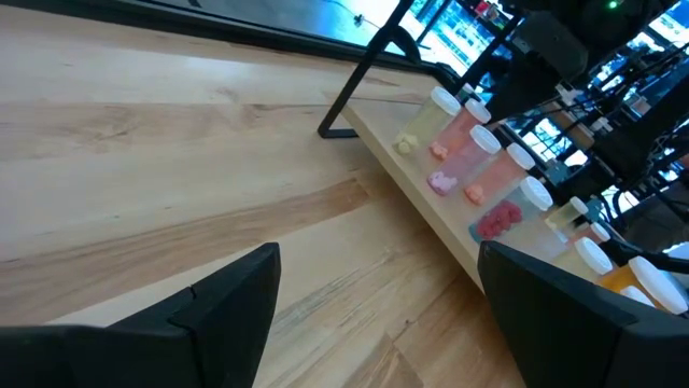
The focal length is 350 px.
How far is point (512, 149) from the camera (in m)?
0.304
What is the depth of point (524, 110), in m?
0.316
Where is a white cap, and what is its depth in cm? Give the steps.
Position in the image: (534, 190)
Edge pixels: (523, 179), (550, 206)
Size in the image = sqrt((550 - 523)**2 + (206 - 179)**2) = 38 px
Actual size ~ 2.6 cm
Depth = focal length * actual size / size in the image = 350 * 2.6 / 38 = 23.9 cm
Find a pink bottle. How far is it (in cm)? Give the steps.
Position in the image: (460, 168)
Edge pixels: (436, 192), (491, 133)
Size in the image = sqrt((491 - 436)**2 + (192 - 133)**2) = 81 px
Actual size ~ 6.5 cm
Depth = focal length * actual size / size in the image = 350 * 6.5 / 81 = 28.1 cm
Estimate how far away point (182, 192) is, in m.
0.214
